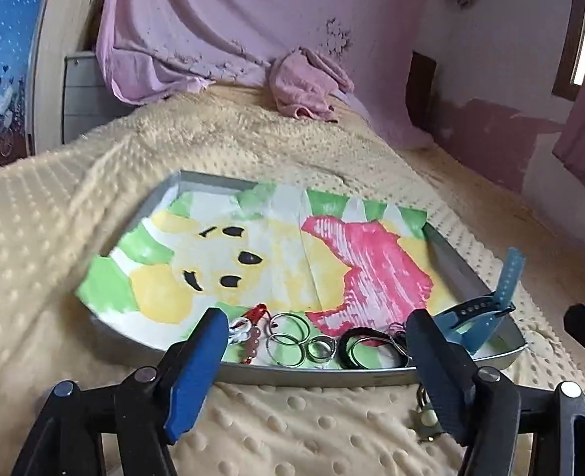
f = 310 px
(1) checking depth order, the grey tray at pixel (507, 355) or the surface at (528, 258) nearer the camera?
[a] the grey tray at pixel (507, 355)
[b] the surface at (528, 258)
Solution: a
(2) Using depth, how far is the bed at pixel (272, 459) from the surface at (292, 405)?
[a] 0.038 m
[b] 0.070 m
Solution: a
(3) What's the camera's distance to the bed at pixel (272, 459)?
[a] 0.131 m
[b] 0.222 m
[c] 0.077 m
[d] 0.046 m
Solution: a
(4) How much distance separates the camera from the surface at (273, 44)?
[a] 3.973 m
[b] 1.266 m
[c] 2.242 m
Solution: b
(5) Give me the range from the camera to the surface at (355, 314).
[a] 0.446 m
[b] 0.254 m
Solution: b
(6) What is the distance between the camera and the surface at (532, 324)?
[a] 0.507 m
[b] 0.286 m
Solution: b
(7) Check if the surface at (234, 11) is closer to camera than the surface at (554, 84).
[a] Yes
[b] No
Solution: b
(8) Camera distance of the surface at (292, 405)?
[a] 0.079 m
[b] 0.163 m
[c] 0.038 m
Solution: b
